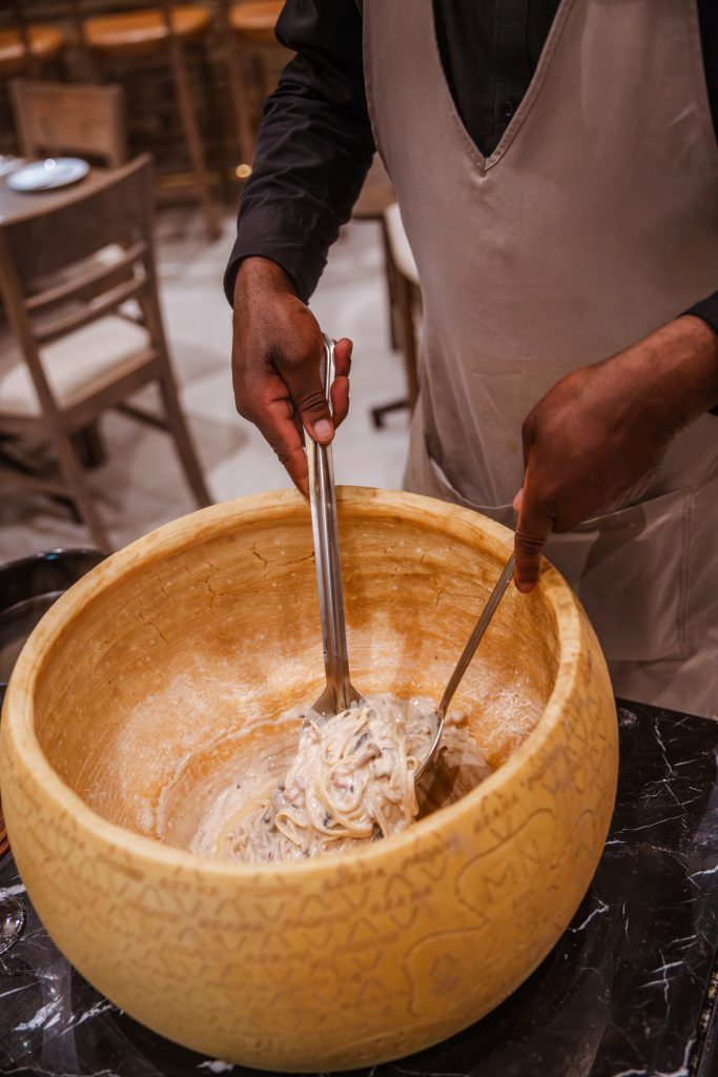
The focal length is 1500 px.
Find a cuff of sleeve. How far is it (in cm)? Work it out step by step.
Pixel: (277, 249)
Edge pixels: (237, 238), (325, 264)
Size in pixels = sqrt((325 - 237)^2 + (264 - 238)^2) = 92 px
Real size ≈ 8.4 cm
Distance = focal length * real size / size in pixels = 1500 * 8.4 / 92 = 137.0 cm
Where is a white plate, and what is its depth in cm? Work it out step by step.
Pixel: (48, 174)
Edge pixels: (7, 182), (88, 166)
Size in pixels = sqrt((88 - 7)^2 + (182 - 166)^2) = 83 px
Real size ≈ 15.9 cm
Distance = focal length * real size / size in pixels = 1500 * 15.9 / 83 = 287.3 cm
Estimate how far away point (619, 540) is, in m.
1.368
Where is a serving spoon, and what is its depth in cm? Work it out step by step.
Pixel: (465, 662)
Edge pixels: (415, 779), (512, 553)
Size in pixels = sqrt((512 - 415)^2 + (779 - 553)^2) = 246 px
Real size ≈ 19.4 cm
Distance = focal length * real size / size in pixels = 1500 * 19.4 / 246 = 118.3 cm
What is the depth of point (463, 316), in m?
1.354
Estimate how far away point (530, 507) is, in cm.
108.8
